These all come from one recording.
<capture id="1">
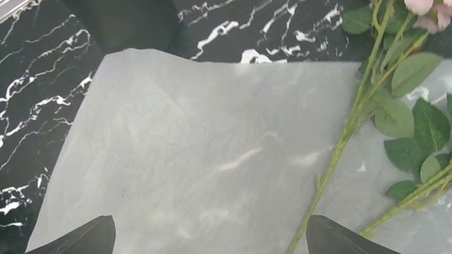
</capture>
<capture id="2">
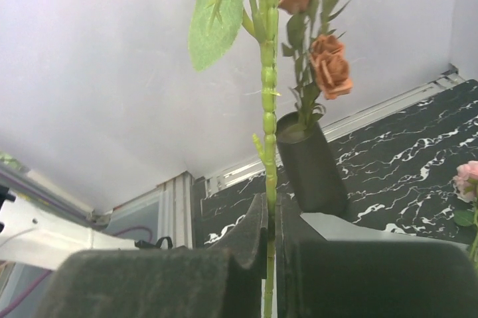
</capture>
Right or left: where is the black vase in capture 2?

right

